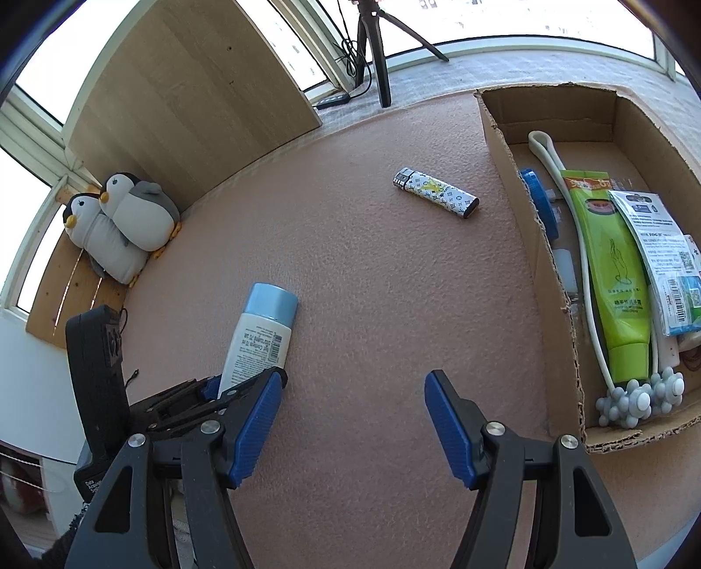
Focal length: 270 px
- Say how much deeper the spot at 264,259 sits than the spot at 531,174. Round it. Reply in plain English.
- The difference in camera distance, the spot at 264,259 minus the spot at 531,174, is 6 inches.
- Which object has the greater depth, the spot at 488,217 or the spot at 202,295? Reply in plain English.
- Of the pair the spot at 488,217 and the spot at 202,295, the one farther out is the spot at 202,295.
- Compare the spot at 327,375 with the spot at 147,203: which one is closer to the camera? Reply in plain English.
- From the camera's viewpoint, the closer of the spot at 327,375 and the spot at 147,203 is the spot at 327,375.
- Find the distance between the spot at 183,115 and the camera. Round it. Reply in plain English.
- Seen from the camera, the spot at 183,115 lies at a depth of 13 inches.
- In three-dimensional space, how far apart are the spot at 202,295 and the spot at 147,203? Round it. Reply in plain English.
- The distance separating the spot at 202,295 and the spot at 147,203 is roughly 12 inches.
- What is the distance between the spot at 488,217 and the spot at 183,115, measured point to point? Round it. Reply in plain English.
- The 3D distance between the spot at 488,217 and the spot at 183,115 comes to 20 inches.
